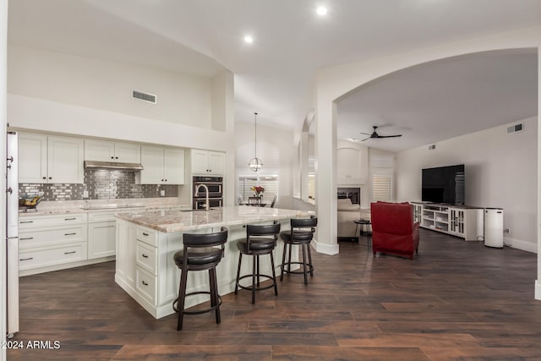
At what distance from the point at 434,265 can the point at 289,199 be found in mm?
6846

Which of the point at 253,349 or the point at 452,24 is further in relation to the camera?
the point at 452,24

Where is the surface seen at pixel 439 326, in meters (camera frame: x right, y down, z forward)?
(1.55, 1.34, 2.46)

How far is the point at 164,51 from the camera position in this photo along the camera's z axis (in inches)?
193

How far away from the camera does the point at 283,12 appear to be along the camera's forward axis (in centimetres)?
349

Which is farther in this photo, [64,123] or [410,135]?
[410,135]

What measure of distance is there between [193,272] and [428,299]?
2648mm

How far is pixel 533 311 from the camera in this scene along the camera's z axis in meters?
2.77

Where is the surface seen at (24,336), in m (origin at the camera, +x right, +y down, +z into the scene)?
(-2.09, 1.33, 2.29)

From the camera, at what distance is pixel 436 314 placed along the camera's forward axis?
8.85 ft

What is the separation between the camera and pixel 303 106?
24.7 ft

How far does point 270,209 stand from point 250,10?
276 cm

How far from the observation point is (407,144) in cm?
927

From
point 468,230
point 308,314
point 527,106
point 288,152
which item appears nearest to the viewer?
point 308,314

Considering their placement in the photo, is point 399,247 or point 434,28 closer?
point 434,28

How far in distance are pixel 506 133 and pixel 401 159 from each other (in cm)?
482

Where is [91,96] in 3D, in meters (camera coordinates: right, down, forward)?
(-3.14, -1.47, 4.71)

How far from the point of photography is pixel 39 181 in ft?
13.7

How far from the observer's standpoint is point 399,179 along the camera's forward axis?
35.1 ft

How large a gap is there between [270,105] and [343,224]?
3.97 m

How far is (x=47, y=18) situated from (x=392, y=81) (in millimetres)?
5438

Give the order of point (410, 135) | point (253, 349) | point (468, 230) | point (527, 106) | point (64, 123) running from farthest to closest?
point (410, 135) → point (468, 230) → point (527, 106) → point (64, 123) → point (253, 349)

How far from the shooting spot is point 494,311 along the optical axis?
9.04 ft
